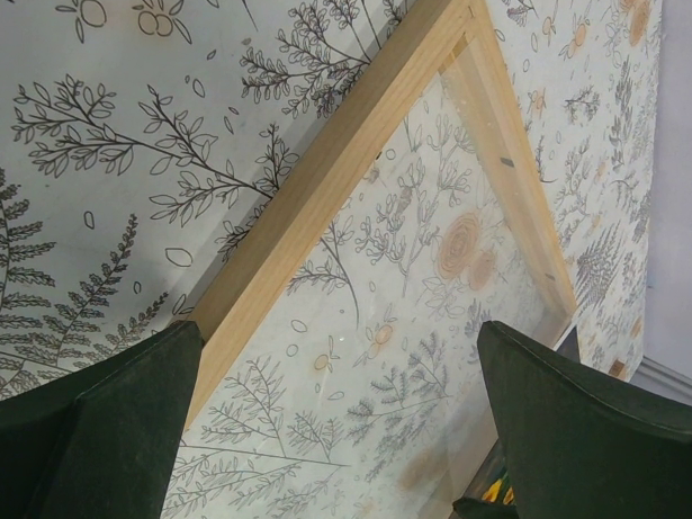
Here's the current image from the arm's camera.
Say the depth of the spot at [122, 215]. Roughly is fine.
Its depth is about 133 mm.
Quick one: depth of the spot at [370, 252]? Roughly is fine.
Maybe 216 mm.
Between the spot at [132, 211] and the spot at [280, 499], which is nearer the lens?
the spot at [132, 211]
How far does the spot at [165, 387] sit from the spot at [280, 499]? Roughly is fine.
It's about 151 mm.
